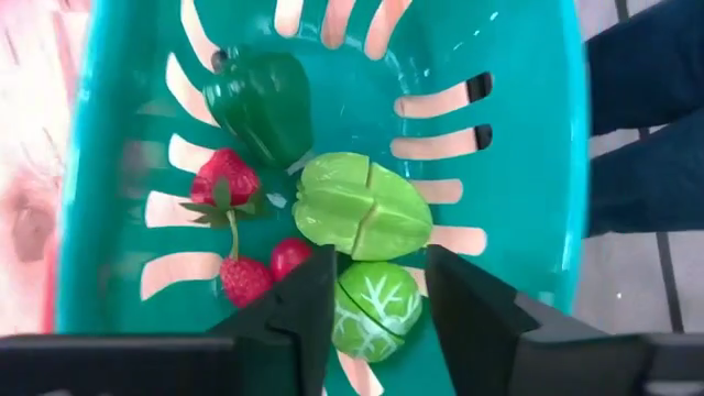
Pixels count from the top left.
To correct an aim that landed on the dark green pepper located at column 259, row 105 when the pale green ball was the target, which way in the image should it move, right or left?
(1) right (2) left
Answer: 1
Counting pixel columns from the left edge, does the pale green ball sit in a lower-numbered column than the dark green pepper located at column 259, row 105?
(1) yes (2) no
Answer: 2
